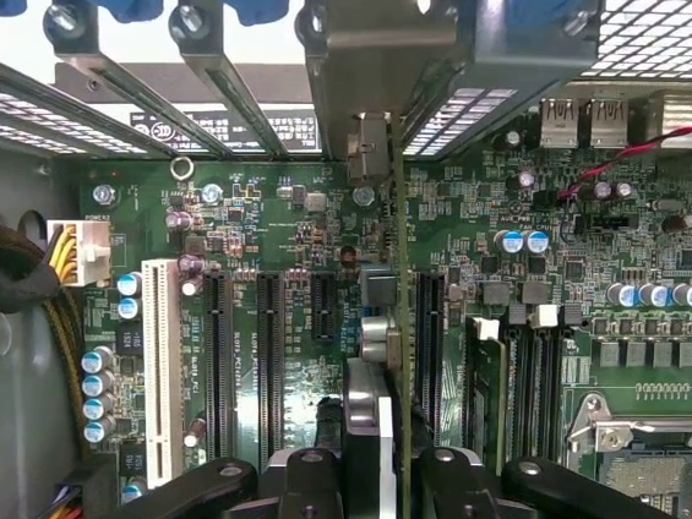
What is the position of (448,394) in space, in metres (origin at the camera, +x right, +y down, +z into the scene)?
(0.041, 0.053, 0.190)

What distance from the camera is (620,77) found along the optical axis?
0.487 ft

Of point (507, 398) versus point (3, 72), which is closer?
point (3, 72)

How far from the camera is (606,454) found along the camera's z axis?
0.191 m

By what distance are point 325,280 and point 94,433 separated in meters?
0.105

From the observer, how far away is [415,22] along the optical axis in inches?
3.02

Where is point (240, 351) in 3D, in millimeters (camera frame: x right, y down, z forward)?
(-41, 36, 187)

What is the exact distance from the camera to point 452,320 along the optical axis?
0.188 meters

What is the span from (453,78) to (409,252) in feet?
0.346

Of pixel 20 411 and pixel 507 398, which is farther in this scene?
pixel 507 398

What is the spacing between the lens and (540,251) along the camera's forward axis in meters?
0.180

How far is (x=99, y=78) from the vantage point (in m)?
0.092

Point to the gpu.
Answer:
(402, 336)

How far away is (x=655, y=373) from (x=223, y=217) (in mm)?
182

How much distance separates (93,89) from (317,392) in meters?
0.131

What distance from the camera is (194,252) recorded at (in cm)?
18.5

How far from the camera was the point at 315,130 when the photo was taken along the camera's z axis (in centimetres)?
14.2

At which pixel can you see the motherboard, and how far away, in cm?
[256,247], 18.6 cm
